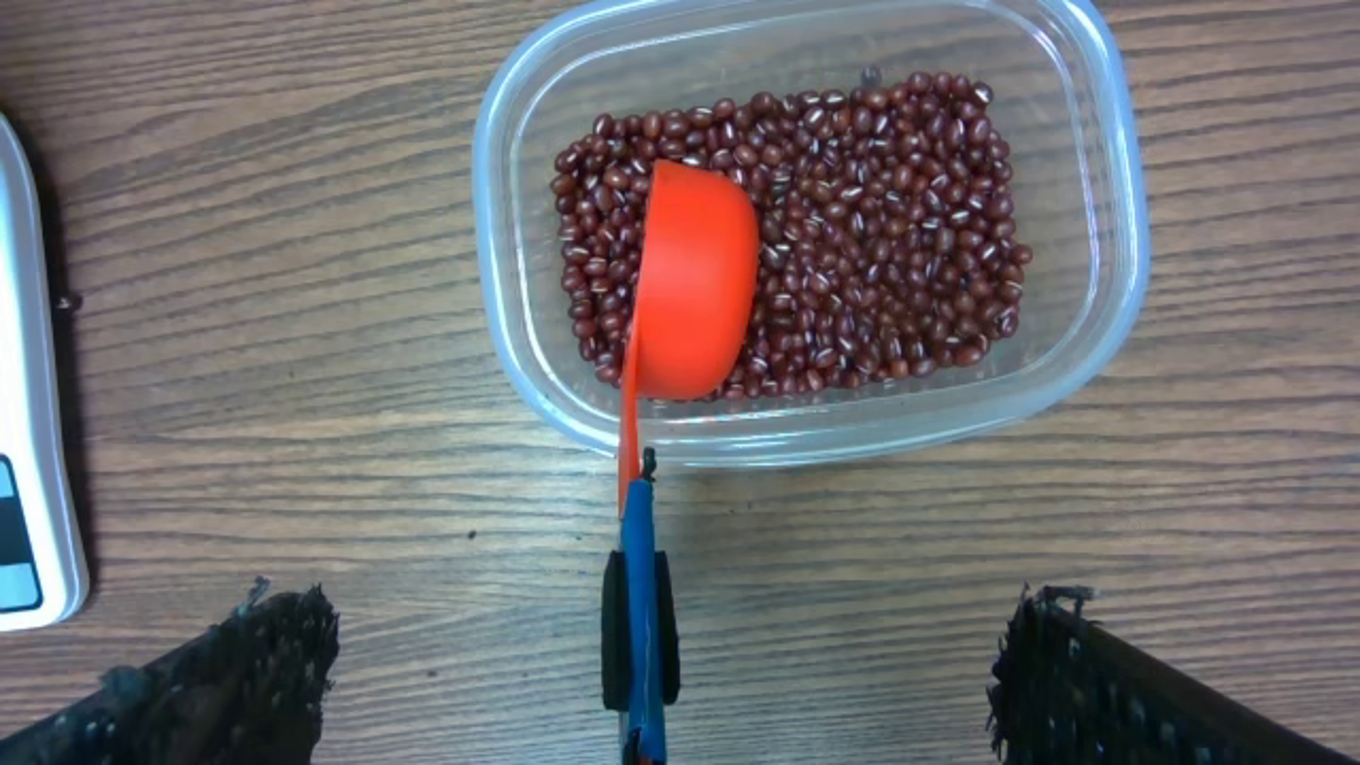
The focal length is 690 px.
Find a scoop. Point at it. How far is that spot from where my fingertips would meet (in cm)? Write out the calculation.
Where the fingertips would meet: at (672, 632), depth ≈ 9.5 cm
Scoop: at (702, 234), depth ≈ 16.3 cm
Forward = object depth - fingertip depth = 16.3 - 9.5 = 6.8 cm
Right of the fingertips ≈ 0.7 cm
Down from the fingertips ≈ -6.9 cm
Distance = sqrt(forward^2 + right^2 + down^2) = sqrt(6.8^2 + 0.7^2 + (-6.9)^2) = 9.7 cm
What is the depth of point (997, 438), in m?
0.231
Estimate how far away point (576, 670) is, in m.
0.240
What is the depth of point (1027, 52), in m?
0.175
